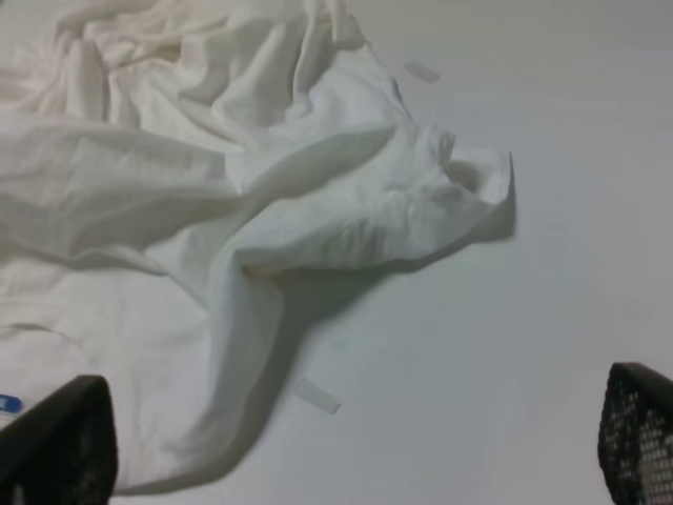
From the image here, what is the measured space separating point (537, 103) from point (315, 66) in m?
0.185

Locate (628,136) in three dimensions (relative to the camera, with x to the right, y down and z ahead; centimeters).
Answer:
(21.8, -8.8, 48.7)

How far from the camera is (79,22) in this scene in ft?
1.992

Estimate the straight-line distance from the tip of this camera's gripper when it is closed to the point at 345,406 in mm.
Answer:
277

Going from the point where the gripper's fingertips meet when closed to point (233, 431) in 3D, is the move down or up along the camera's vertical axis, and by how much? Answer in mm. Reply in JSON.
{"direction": "down", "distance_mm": 76}

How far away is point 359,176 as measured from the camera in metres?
0.450

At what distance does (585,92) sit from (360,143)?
0.204m

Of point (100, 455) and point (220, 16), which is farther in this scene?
point (220, 16)

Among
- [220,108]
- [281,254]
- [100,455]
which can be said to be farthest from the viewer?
[220,108]

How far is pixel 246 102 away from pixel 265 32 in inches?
2.45

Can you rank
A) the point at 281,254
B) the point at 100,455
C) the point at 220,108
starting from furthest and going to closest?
the point at 220,108, the point at 281,254, the point at 100,455

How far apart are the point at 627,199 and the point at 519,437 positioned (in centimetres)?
19.4

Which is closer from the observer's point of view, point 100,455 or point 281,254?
point 100,455

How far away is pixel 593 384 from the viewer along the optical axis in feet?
1.259

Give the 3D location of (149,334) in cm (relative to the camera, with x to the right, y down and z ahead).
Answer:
(-12.6, 5.4, 42.8)

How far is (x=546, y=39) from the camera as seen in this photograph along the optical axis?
21.97 inches

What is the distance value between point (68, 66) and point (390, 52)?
0.277 metres

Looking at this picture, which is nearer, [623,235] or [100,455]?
[100,455]

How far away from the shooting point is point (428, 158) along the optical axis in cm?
43.2

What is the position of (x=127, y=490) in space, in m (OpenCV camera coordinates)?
(-0.123, 0.138, 0.375)

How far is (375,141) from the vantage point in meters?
0.445

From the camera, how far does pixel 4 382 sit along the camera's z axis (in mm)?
417

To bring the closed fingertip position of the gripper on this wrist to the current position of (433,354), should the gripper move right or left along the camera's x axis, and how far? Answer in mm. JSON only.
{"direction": "right", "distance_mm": 57}

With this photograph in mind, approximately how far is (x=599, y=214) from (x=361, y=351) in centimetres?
19.5

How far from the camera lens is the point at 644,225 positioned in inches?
17.39

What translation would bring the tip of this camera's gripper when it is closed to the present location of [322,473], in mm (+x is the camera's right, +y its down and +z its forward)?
(-12, 97, 250)

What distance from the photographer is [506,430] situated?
37.4cm
